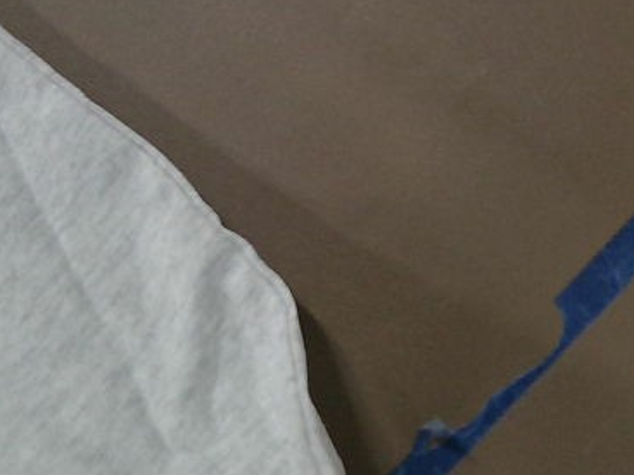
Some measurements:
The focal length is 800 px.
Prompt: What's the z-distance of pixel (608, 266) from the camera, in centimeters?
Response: 19.9

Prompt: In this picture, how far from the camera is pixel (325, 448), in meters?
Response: 0.199

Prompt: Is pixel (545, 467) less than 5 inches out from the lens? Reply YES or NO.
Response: NO

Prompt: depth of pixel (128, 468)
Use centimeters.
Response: 21.5

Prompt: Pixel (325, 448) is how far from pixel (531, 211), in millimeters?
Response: 78

